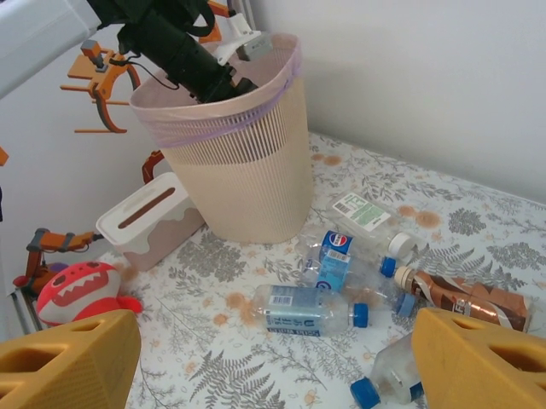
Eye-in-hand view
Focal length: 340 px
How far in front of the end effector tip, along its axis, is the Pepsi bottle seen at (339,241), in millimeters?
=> About 376 mm.
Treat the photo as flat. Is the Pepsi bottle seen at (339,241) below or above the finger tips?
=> The Pepsi bottle seen at (339,241) appears above the finger tips in the photo.
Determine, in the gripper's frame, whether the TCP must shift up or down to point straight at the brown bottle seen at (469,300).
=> The gripper should go down.
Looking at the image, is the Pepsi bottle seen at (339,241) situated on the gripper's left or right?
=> Looks like right.
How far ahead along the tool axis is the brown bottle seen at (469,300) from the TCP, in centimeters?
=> About 25.0 cm.
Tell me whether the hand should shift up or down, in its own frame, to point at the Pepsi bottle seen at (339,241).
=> Move the gripper down.
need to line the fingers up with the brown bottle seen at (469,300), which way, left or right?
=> The answer is right.
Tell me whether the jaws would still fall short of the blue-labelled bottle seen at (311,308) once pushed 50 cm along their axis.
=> No.
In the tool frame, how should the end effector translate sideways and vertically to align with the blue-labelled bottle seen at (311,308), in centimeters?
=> Shift 5.1 cm right and 25.9 cm down.
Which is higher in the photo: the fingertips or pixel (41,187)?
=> In the photo, pixel (41,187) appears higher than the fingertips.
